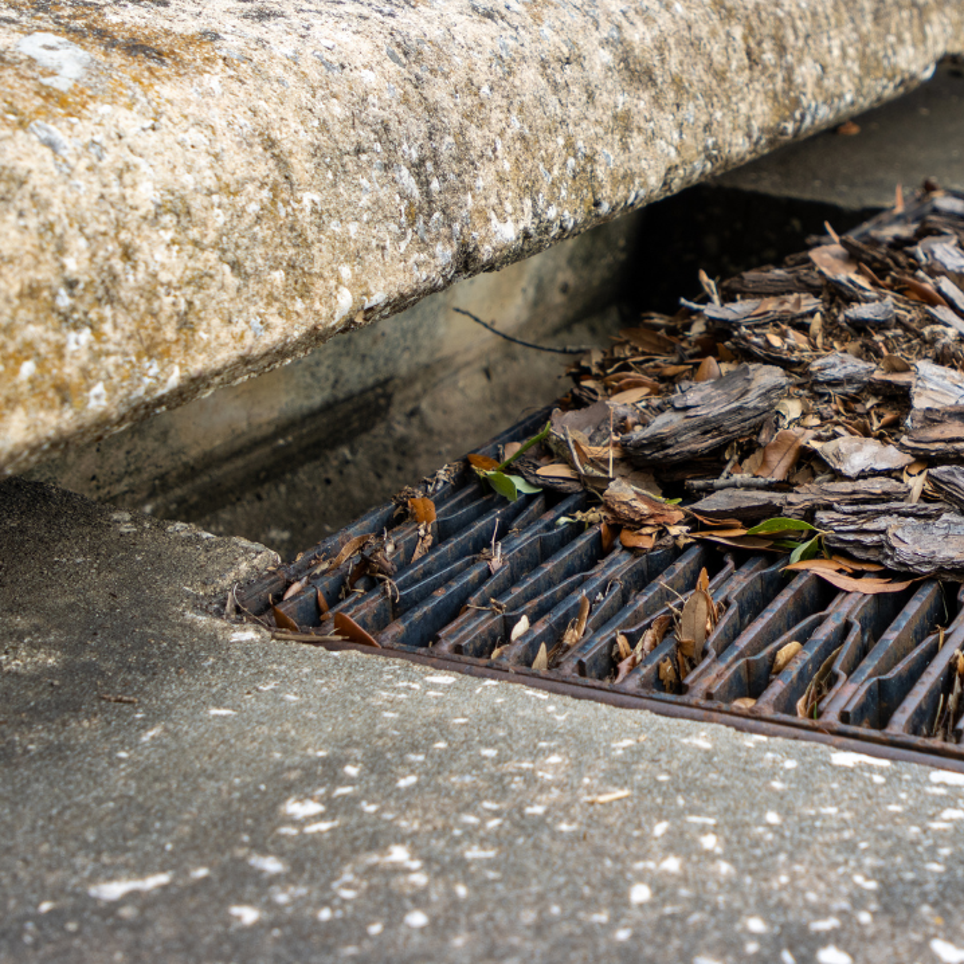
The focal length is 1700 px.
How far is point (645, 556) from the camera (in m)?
0.79
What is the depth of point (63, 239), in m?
0.60
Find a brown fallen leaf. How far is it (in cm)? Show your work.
Position in the image: (851, 579)
Edge pixels: (786, 565), (913, 584)
Span in pixels = sqrt((913 - 786)^2 + (584 - 565)^2) = 128 px
True span: about 5.8 cm
Depth = focal length * true span / span in pixels = 1700 * 5.8 / 128 = 77.0 cm
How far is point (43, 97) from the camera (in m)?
0.61
